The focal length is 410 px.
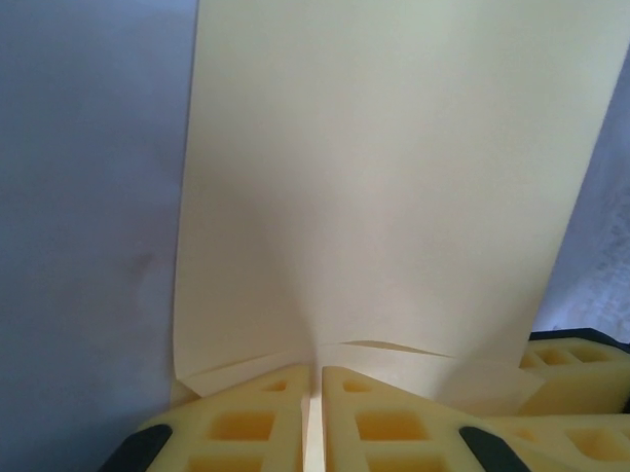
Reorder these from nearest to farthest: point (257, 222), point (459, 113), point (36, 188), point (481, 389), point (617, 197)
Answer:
point (36, 188), point (257, 222), point (459, 113), point (481, 389), point (617, 197)

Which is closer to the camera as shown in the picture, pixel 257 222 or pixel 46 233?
pixel 46 233

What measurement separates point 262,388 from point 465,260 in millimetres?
73

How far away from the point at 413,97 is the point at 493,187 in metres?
0.047

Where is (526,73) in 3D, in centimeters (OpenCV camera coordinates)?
(5.8, -4.4, 11.0)

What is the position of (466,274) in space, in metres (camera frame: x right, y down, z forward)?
(0.046, 0.012, 0.123)

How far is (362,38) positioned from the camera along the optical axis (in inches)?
2.88

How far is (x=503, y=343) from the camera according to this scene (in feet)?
0.444

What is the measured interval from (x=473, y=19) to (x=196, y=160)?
71 mm

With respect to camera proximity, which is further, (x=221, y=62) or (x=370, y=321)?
(x=370, y=321)

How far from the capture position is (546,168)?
0.131 meters

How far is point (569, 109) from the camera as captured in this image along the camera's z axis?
12.9cm

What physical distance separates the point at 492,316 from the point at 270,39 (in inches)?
4.46

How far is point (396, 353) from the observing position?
112mm

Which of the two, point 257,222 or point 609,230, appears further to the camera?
point 609,230

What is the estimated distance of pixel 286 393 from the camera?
7.5 centimetres

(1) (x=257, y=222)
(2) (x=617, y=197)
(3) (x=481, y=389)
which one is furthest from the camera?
(2) (x=617, y=197)

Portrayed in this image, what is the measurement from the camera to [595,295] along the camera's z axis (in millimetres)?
241

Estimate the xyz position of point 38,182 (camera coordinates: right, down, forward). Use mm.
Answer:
(-35, -7, 50)

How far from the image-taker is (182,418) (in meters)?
0.066

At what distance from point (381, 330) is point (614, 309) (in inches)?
10.55

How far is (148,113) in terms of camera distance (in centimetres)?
5.5

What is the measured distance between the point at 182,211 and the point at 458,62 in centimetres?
7.1
